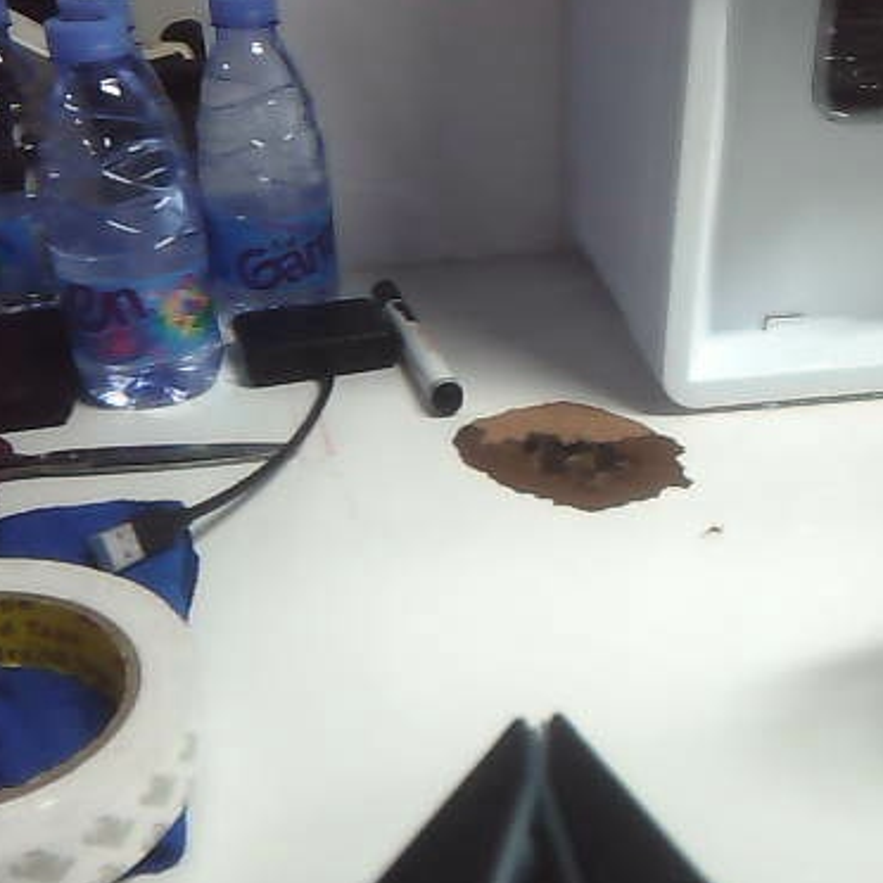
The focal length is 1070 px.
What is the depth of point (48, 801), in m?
0.261
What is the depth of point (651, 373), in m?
0.525
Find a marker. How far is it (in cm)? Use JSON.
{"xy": [437, 388], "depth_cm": 50.0}
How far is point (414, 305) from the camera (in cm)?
60.9
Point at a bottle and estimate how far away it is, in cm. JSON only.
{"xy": [122, 219], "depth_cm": 47.6}
